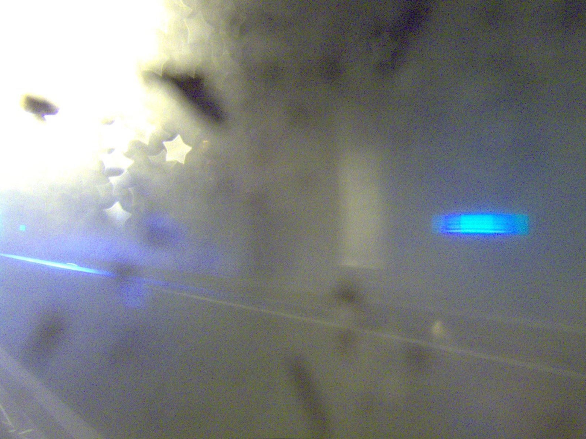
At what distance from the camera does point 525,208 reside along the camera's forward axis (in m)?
5.26

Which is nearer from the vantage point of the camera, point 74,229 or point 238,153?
point 238,153

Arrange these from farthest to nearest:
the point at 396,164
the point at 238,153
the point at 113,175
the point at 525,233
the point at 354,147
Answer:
the point at 113,175, the point at 238,153, the point at 354,147, the point at 396,164, the point at 525,233

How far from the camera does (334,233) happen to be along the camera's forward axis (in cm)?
733

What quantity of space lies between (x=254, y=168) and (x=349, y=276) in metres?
3.50

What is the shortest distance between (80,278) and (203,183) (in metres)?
4.91

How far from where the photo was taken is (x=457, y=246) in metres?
5.79

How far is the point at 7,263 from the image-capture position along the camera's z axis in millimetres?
16847

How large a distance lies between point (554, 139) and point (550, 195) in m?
0.74

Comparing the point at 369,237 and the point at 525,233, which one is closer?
the point at 525,233

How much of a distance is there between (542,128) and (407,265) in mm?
2748

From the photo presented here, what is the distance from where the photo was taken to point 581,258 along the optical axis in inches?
189

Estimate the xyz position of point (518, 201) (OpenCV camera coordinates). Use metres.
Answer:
(3.23, -0.25, 5.31)

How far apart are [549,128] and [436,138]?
59.3 inches

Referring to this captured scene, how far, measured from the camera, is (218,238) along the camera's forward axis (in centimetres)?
963

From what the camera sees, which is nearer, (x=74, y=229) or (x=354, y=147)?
(x=354, y=147)

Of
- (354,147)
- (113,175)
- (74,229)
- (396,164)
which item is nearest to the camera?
(396,164)

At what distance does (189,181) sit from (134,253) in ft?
12.4

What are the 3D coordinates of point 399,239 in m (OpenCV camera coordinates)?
(1.86, 0.34, 6.44)

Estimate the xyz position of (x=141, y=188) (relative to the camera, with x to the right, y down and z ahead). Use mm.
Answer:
(-5151, -1022, 12320)

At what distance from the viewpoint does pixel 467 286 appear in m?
5.60

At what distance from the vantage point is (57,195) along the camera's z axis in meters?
17.5

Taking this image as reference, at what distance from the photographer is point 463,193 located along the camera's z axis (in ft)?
19.0
